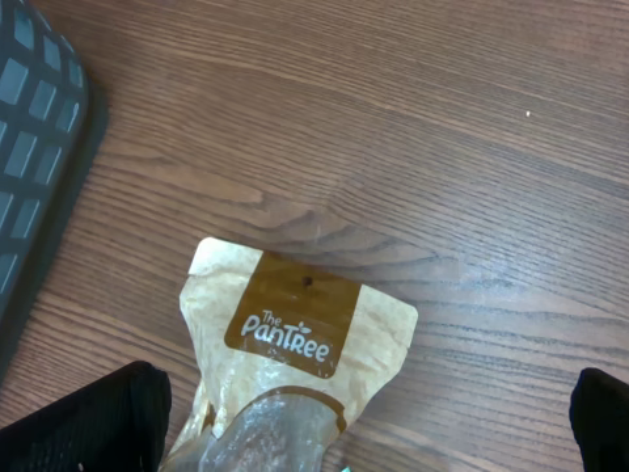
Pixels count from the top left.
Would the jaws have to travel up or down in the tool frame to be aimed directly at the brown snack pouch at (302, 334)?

down

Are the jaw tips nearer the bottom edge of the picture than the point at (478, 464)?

no

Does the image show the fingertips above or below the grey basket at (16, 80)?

below

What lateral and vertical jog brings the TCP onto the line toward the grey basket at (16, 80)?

left by 18.5 centimeters and up by 4.8 centimeters

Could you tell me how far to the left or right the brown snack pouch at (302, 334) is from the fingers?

left by 3.7 centimeters

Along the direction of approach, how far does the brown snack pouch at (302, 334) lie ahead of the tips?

13.0 centimeters

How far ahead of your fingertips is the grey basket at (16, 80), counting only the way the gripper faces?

16.6 centimeters

